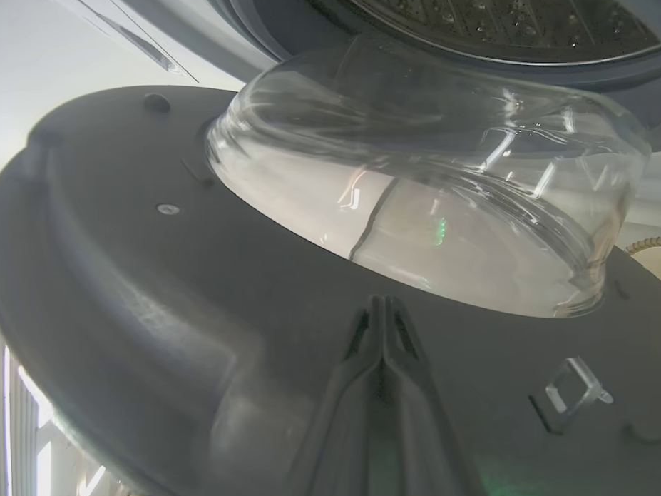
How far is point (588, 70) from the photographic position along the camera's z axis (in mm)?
305

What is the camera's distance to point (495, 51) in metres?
0.333

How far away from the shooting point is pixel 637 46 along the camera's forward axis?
0.275m

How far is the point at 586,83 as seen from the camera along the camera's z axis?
0.298 metres

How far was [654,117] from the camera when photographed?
0.803 ft
